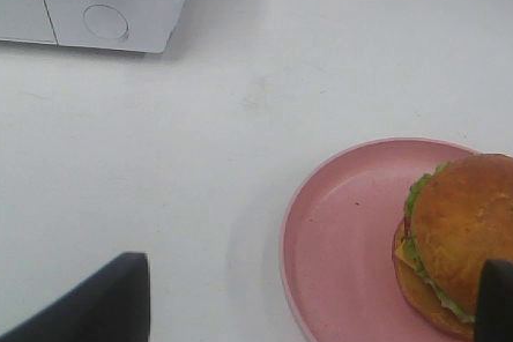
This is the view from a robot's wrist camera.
[request] How far from the tips of my gripper is the pink plate at 343,270? [mm]
[reply] around 272 mm
[request] Which way, and how far, should the hand shift sideways to be centered on the burger at 493,237? [mm]
[reply] 96 mm to the right
[request] How deep is the burger at 493,237 relative to the fingertips, in the gripper's pointing direction? [mm]
[reply] around 167 mm
